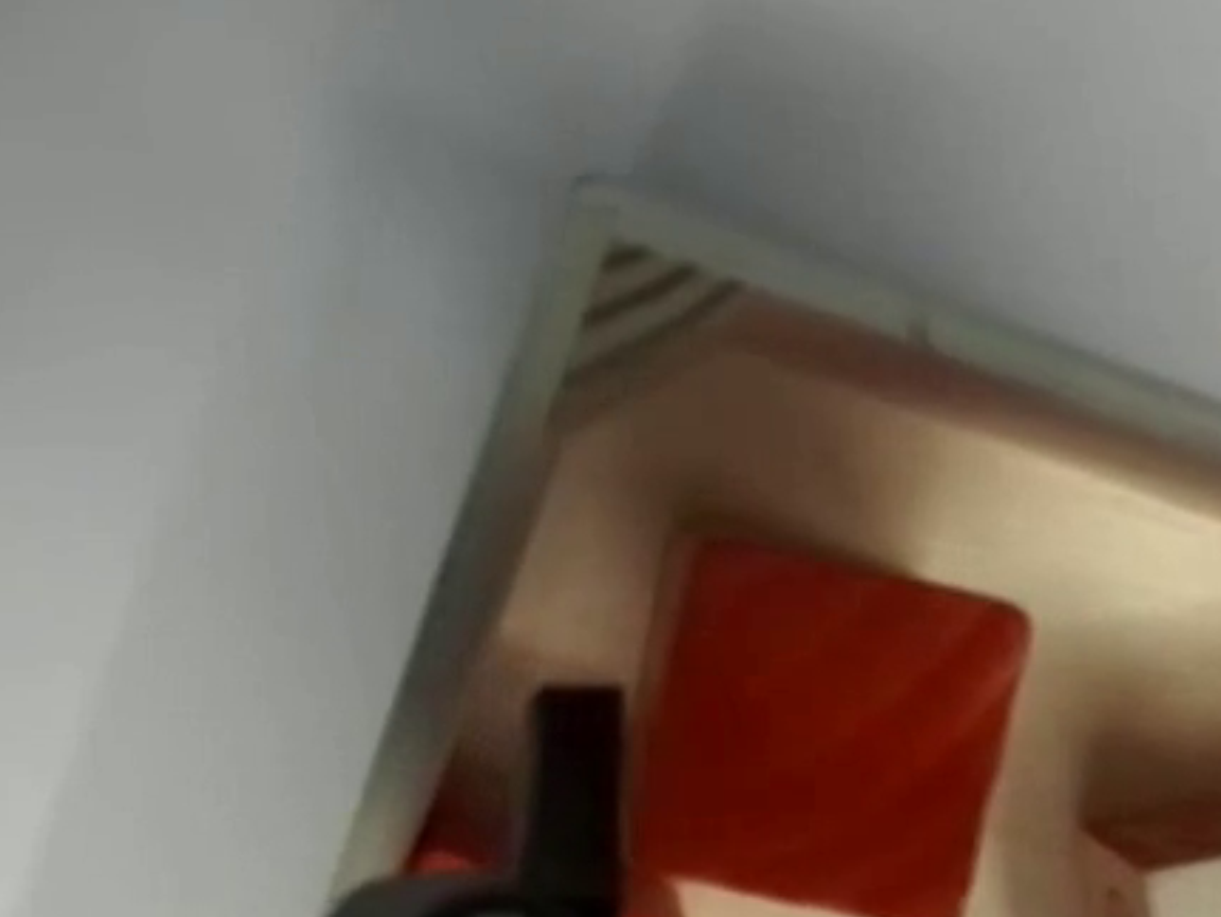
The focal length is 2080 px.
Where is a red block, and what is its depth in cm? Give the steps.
Position in the image: (822, 742)
Endpoints: (789, 902), (862, 569)
Apparent size = sqrt((862 - 789)**2 + (902 - 569)**2) = 341 px
Actual size ~ 3.4 cm
Depth = focal length * actual size / apparent size = 2080 * 3.4 / 341 = 20.7 cm
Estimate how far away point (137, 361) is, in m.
0.237
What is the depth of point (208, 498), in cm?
23.8
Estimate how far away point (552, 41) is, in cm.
23.7
